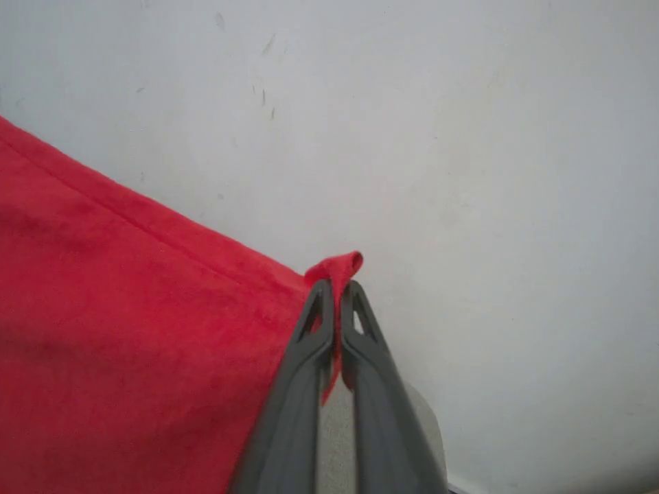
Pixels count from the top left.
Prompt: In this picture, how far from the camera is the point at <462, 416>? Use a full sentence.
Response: The point at <462, 416> is at a depth of 64.3 centimeters.

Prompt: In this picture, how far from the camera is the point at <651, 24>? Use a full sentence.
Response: The point at <651, 24> is at a depth of 30.6 centimeters.

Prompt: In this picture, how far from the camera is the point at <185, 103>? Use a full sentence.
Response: The point at <185, 103> is at a depth of 45.3 centimeters.

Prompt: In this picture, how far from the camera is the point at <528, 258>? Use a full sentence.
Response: The point at <528, 258> is at a depth of 45.1 centimeters.

